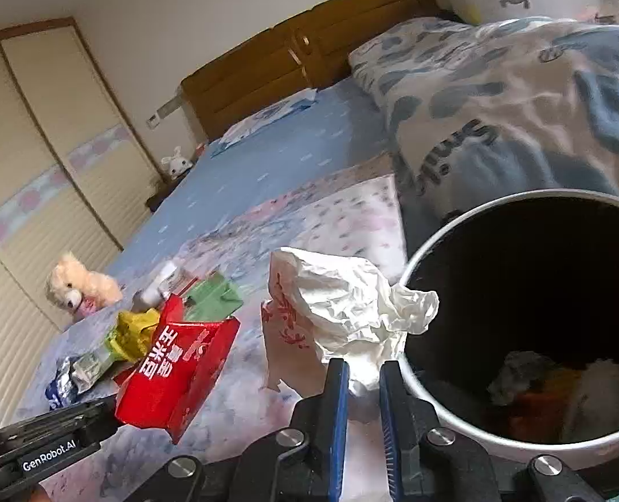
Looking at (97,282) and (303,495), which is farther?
(97,282)

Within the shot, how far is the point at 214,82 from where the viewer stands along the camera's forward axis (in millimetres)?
2216

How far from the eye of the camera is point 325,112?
4.781 ft

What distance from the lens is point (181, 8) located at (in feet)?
6.465

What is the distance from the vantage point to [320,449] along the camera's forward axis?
7.1 cm

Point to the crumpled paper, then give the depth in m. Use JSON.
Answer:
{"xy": [346, 309], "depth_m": 0.132}

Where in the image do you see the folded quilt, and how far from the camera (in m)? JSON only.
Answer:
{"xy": [552, 102], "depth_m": 0.332}

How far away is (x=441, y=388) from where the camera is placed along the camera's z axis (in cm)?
17.8

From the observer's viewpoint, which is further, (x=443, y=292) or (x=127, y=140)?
(x=127, y=140)

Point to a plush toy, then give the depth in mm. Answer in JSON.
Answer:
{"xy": [79, 284], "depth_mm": 691}

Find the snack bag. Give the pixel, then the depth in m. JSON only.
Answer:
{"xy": [175, 372], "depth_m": 0.153}

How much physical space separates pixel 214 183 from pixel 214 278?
3.605 feet

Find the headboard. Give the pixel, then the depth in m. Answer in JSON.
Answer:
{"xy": [306, 51], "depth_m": 2.050}

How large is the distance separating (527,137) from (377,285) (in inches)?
13.06

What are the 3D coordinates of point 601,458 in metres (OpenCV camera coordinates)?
(0.123, 0.088, 0.092)

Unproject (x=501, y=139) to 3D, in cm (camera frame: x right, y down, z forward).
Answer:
(22.3, -13.8, 36.3)

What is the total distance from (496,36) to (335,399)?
3.245ft

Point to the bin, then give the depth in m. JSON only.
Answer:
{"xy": [552, 320], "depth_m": 0.267}

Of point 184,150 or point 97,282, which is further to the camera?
point 184,150

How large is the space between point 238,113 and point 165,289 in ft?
7.090

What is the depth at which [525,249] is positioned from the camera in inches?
9.71

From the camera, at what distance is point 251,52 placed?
2090mm

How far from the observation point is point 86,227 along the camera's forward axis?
188.6 cm
